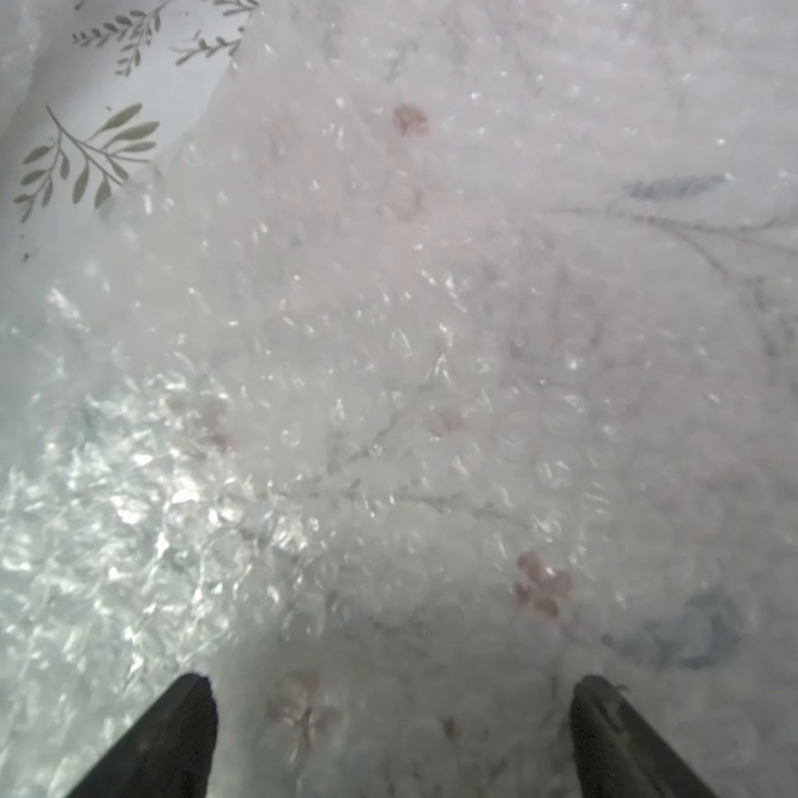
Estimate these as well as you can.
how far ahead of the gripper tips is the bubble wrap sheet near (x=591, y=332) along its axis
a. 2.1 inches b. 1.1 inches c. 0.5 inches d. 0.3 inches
a. 2.1 inches
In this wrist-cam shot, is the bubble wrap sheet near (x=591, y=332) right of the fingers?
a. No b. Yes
b. Yes
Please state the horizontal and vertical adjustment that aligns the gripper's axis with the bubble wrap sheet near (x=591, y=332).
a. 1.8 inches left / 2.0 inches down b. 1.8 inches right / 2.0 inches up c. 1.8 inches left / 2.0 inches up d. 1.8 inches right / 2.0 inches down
b. 1.8 inches right / 2.0 inches up
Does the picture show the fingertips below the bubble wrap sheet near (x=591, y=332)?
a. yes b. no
a. yes
